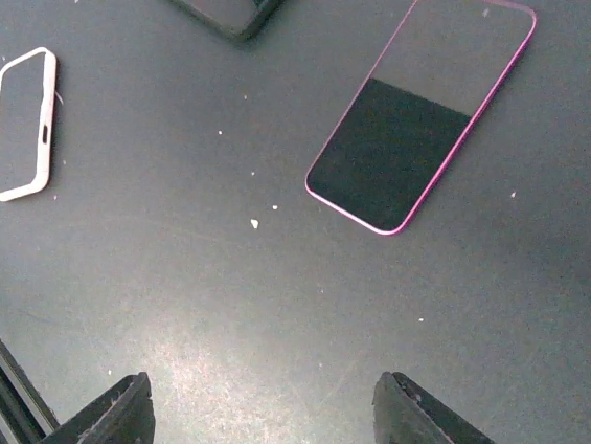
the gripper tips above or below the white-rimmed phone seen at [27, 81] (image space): below
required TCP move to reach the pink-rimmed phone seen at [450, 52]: 11.1cm to the right; 7.3cm up; 19.7cm forward
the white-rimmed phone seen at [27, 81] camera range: 41.1cm
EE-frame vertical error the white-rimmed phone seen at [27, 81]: 4.8cm up
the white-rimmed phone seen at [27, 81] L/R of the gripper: left
